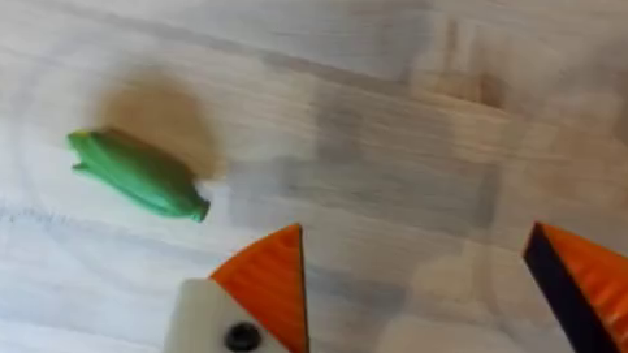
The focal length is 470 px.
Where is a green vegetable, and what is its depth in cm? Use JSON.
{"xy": [138, 175], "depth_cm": 28.6}
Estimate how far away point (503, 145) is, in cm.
32.4
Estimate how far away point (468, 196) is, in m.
0.33
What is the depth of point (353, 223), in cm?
33.5
